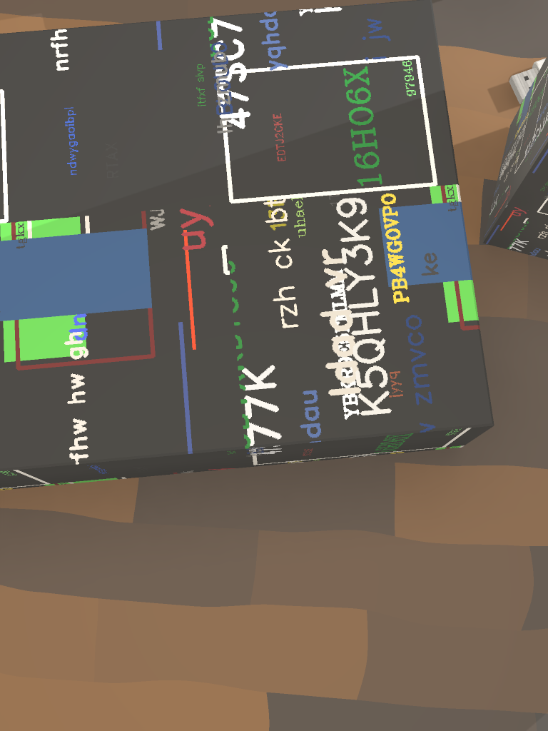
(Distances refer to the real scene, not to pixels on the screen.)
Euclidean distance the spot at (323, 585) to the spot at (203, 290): 4.9 inches
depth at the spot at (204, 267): 13.0 inches
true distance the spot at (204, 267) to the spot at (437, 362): 3.5 inches
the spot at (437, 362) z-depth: 12.7 inches
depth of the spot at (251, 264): 13.0 inches
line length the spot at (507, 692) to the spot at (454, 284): 6.1 inches
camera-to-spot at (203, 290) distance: 12.9 inches
